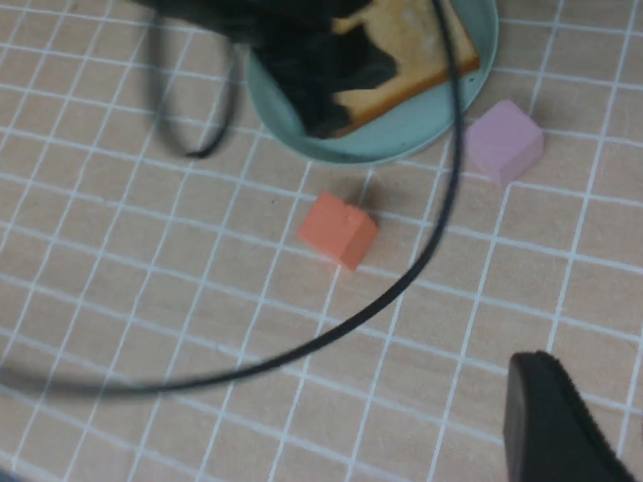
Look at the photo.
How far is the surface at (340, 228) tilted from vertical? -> 86°
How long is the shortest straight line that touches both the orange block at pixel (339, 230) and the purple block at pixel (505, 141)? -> 7.4 cm
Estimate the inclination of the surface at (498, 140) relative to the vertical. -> 89°
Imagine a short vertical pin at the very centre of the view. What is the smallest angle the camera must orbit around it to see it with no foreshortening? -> 63°
